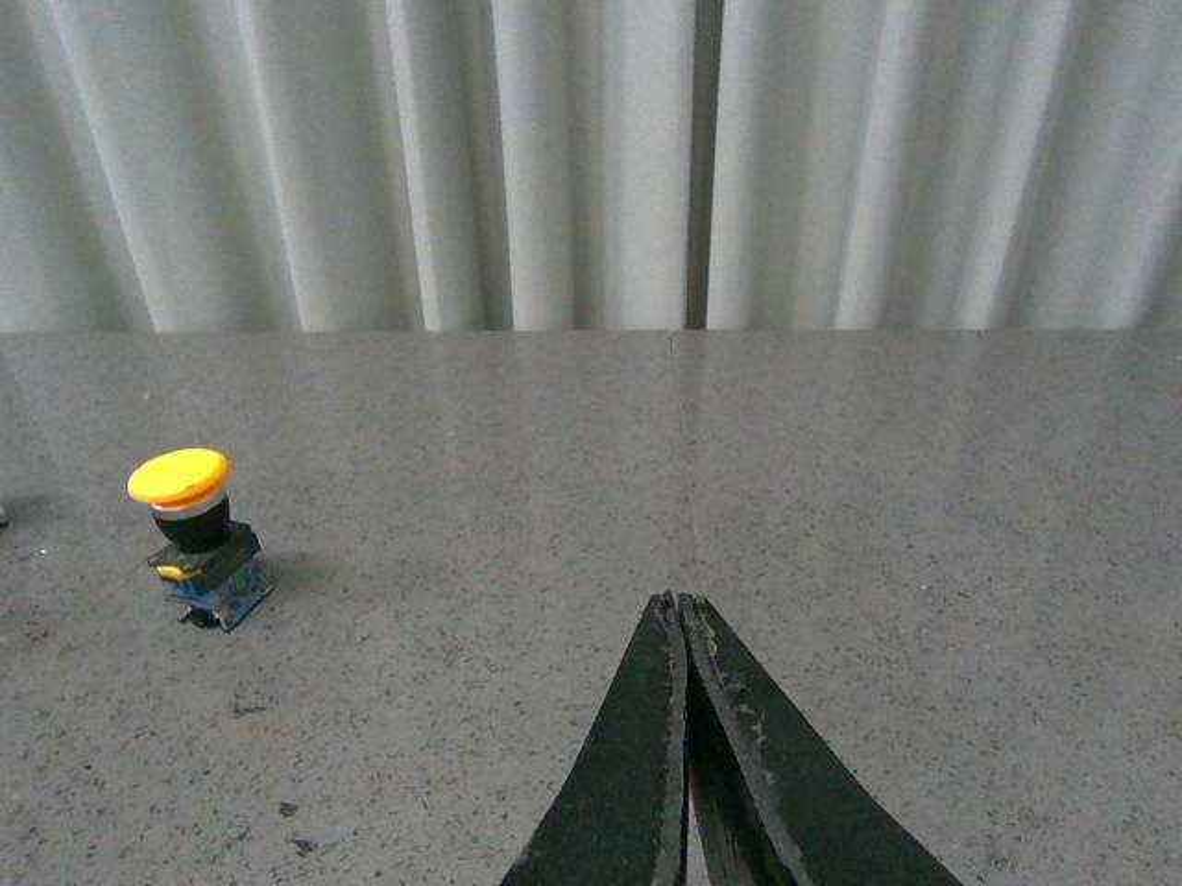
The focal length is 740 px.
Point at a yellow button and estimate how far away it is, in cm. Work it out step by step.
Position in the image: (181, 478)
Endpoints: (130, 478), (224, 478)
Span in pixels = 224 - 130 = 94 px
Real span ≈ 3.8 cm
Distance = focal length × real span / span in pixels = 740 × 3.8 / 94 = 29.9 cm
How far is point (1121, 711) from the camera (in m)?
0.29
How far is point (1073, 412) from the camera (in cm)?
52.5
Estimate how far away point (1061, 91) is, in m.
0.57
